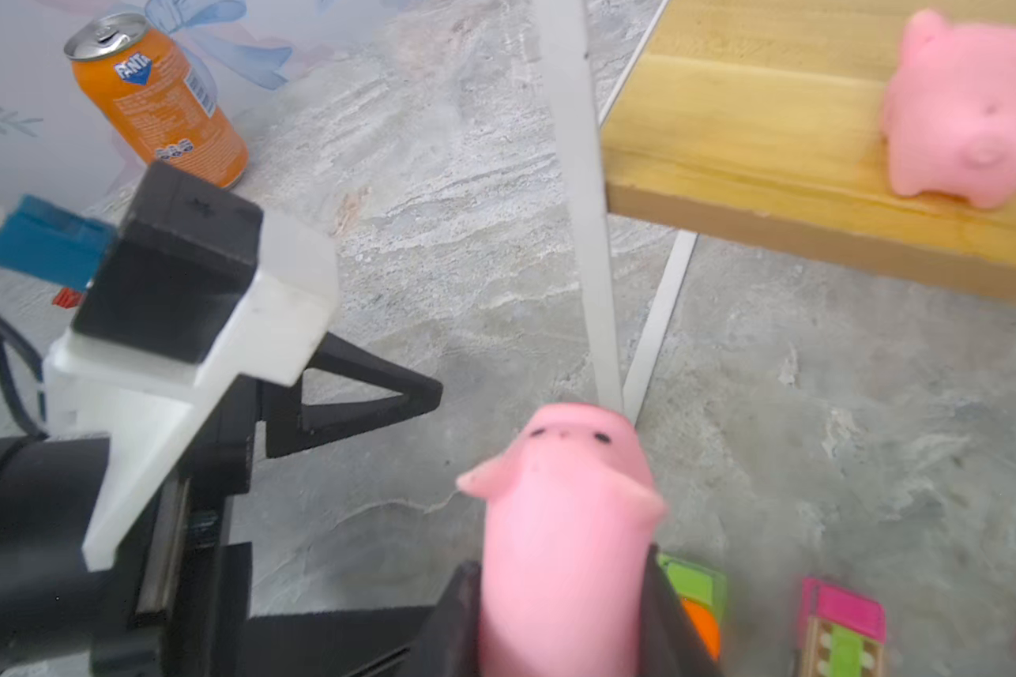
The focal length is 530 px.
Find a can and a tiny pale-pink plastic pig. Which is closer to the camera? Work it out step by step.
Can: pixel (133, 73), depth ≈ 34.4 cm
Tiny pale-pink plastic pig: pixel (971, 88), depth ≈ 10.9 cm
Comparison: 10.9 < 34.4
Closer: tiny pale-pink plastic pig
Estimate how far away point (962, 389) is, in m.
0.264
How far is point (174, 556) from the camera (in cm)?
14.3
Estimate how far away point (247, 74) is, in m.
0.547
